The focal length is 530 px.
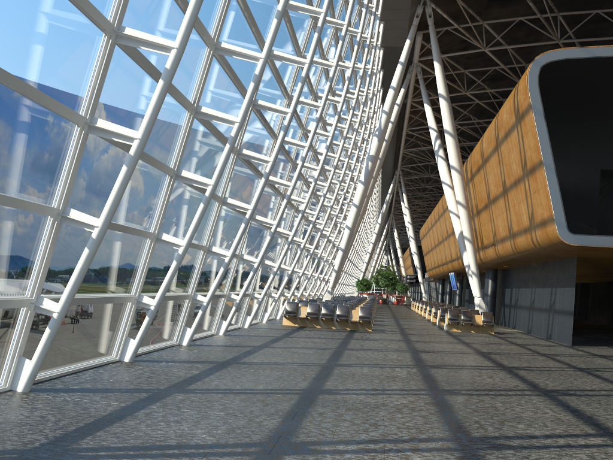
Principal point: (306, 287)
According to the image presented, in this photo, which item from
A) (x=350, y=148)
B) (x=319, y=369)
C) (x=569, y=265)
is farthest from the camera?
(x=350, y=148)

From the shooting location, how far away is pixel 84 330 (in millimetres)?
7828

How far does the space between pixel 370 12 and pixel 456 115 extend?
1073 inches

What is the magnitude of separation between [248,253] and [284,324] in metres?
4.68

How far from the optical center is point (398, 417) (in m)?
6.23

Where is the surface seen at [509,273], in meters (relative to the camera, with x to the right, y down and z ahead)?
(10.50, -0.72, 27.36)

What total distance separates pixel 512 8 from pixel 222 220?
25506mm

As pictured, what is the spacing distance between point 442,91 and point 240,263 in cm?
1486

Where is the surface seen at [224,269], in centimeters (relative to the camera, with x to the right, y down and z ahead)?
(-179, -38, 1155)

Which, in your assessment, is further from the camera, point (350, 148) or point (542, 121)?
point (350, 148)

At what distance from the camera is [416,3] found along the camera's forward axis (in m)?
23.8

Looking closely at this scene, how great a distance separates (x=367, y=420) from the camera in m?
6.00

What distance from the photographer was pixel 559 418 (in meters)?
6.69

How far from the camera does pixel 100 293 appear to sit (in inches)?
312

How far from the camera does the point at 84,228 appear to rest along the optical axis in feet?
20.6

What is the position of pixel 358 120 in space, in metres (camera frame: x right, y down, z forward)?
(2.18, -6.92, 21.93)

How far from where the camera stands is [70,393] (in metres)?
6.40

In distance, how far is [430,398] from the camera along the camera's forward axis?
24.4 ft

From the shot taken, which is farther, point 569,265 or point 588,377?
point 569,265

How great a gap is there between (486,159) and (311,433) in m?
18.2

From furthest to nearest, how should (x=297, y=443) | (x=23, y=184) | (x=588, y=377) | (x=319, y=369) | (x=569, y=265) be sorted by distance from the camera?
(x=569, y=265) > (x=588, y=377) > (x=319, y=369) > (x=23, y=184) > (x=297, y=443)

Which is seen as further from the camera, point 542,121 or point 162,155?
point 542,121

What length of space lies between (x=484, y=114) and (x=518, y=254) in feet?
104
